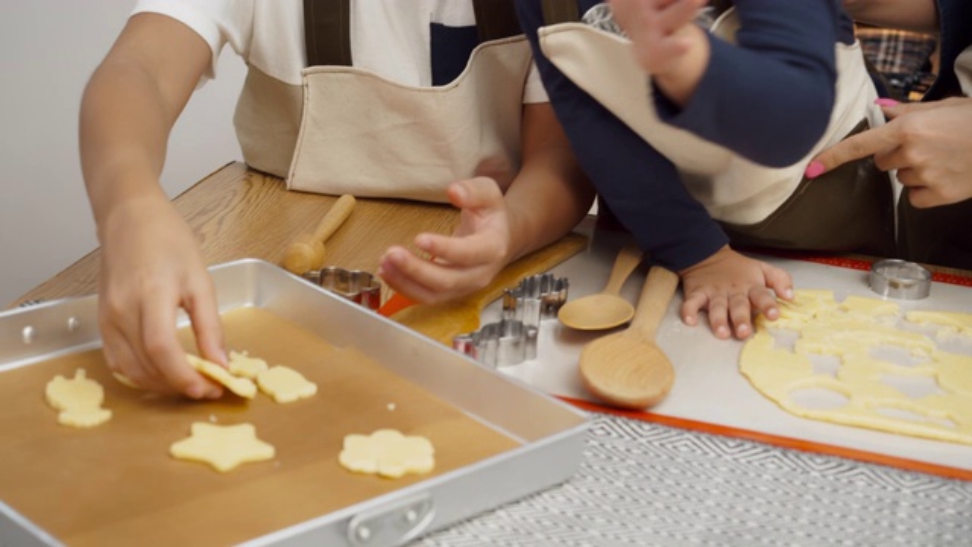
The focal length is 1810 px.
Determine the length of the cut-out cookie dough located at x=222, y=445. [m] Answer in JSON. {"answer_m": 0.07}
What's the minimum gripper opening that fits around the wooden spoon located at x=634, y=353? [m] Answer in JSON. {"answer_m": 0.06}
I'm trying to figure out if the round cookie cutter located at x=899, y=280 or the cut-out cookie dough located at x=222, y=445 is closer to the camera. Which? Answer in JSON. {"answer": "cut-out cookie dough"}
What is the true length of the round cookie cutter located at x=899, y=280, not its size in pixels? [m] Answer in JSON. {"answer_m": 0.05}
